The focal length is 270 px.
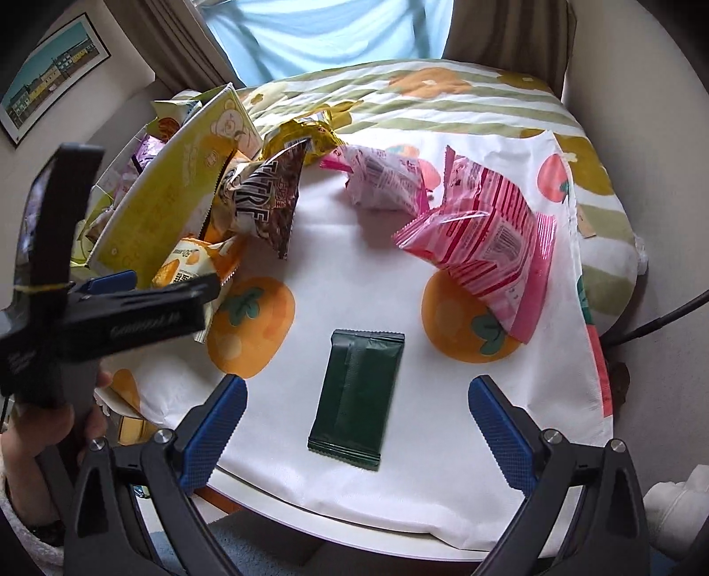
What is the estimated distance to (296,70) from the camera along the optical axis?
1.078 m

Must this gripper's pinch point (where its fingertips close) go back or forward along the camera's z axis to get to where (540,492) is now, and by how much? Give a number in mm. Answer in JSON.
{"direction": "back", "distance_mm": 86}

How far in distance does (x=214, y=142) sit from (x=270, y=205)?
162 millimetres

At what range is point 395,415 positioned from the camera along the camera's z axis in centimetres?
17.0

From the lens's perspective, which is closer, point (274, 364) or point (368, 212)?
point (274, 364)

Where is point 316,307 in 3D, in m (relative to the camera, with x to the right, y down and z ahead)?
(-0.031, 0.005, 0.218)

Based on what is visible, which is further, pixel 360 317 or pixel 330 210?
pixel 330 210

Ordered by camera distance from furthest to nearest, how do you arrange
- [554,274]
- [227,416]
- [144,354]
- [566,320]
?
[144,354] > [554,274] > [566,320] > [227,416]

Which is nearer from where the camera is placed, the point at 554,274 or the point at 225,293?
the point at 554,274

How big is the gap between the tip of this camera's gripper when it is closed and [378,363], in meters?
0.062

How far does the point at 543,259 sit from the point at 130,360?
0.435 meters

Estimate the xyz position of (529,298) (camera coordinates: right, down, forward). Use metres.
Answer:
(0.128, -0.002, 0.171)

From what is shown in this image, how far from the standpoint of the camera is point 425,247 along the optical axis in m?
0.161

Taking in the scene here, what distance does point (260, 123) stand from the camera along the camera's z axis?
0.794m

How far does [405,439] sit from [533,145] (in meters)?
0.336

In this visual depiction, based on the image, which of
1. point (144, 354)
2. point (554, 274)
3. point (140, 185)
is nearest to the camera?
point (554, 274)

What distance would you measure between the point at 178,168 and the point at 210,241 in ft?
0.350

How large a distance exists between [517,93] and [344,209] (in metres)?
0.870

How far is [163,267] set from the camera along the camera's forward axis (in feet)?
0.695

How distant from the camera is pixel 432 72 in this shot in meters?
0.697

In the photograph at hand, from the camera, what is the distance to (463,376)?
17.1cm

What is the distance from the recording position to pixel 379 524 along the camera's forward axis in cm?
12.9

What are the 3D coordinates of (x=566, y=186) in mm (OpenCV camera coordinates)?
(202, -109, 184)

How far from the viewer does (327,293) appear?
22.1 cm

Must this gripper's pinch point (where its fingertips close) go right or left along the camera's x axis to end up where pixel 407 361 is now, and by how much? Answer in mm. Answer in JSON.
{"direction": "right", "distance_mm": 36}

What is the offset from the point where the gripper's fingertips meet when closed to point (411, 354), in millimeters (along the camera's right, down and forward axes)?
(39, 1, 57)

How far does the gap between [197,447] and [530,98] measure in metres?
1.053
